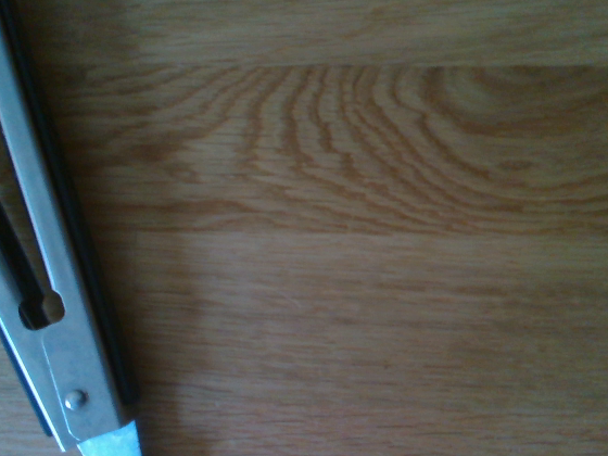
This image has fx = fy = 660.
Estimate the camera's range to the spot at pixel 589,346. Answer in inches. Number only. 8.5
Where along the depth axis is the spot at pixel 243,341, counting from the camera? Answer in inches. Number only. 8.5
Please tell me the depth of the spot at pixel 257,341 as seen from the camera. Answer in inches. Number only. 8.5
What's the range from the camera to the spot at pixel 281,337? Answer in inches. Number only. 8.5
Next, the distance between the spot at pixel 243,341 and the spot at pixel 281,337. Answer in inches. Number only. 0.5
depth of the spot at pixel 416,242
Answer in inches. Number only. 8.4
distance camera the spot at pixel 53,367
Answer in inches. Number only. 7.9
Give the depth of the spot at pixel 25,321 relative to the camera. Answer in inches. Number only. 7.8
